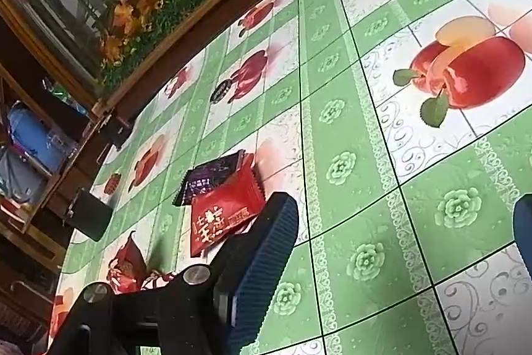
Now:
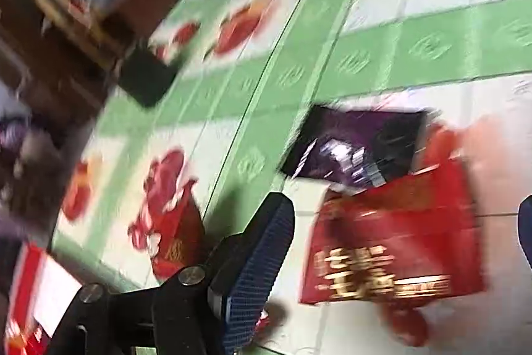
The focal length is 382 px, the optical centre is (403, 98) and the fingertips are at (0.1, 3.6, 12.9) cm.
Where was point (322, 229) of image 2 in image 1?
[193, 212]
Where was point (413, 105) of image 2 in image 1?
[233, 151]
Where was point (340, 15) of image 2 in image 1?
[200, 130]
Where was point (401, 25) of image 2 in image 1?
[229, 120]
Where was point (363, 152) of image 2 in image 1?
[209, 179]
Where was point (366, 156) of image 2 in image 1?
[211, 180]
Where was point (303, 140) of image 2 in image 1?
[183, 187]
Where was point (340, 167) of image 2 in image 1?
[200, 190]
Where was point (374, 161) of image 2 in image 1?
[215, 181]
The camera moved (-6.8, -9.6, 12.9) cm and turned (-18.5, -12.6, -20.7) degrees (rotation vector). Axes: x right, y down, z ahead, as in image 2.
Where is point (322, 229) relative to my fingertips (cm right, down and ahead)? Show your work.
Same point in image 1: (193, 212)
Lens distortion: large, but it mostly cancels out here
Corrected for the turn = (193, 212) rotated by (18.5, 12.6, 20.7) degrees = (291, 25)
Shift in y = 25 - 229 = -204 px
Pixels from centre = 25 - 98 = -73 px
Depth = (focal length * move down - pixels from centre * move ahead) / shift = (382 * (-9.6) - (-73) * 12.9) / (-204) = (-3667.2 - (-941.7)) / (-204) = -2725.5 / (-204) = 13.4 cm
Right of the camera ~ -3.0 cm
Down from the camera ~ 4.8 cm
Offset = (right, down, depth) - fingertips = (-3.0, 4.8, 13.4) - (0.1, 3.6, 12.9) = (-3.1, 1.2, 0.5) cm
Between the fingers? maybe
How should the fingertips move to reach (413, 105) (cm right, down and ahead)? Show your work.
Same point in image 1: (233, 151)
Lens distortion: large, but it mostly cancels out here
Corrected for the turn = (233, 151) rotated by (18.5, 12.6, 20.7) degrees = (336, -18)
Shift in y = -18 - 105 = -123 px
Pixels from centre = -18 - 98 = -116 px
Depth = (focal length * move down - pixels from centre * move ahead) / shift = (382 * (-9.6) - (-116) * 12.9) / (-123) = (-3667.2 - (-1496.4)) / (-123) = -2170.8 / (-123) = 17.6 cm
Right of the camera = (x - centre x) * depth / focal length = (413 - 403) * 17.6 / 382 = 0.5 cm
Down from the camera = (y - centre y) * depth / focal length = (105 - 98) * 17.6 / 382 = 0.3 cm
Offset = (right, down, depth) - fingertips = (0.5, 0.3, 17.6) - (0.1, 3.6, 12.9) = (0.4, -3.3, 4.7) cm
Between the fingers? no
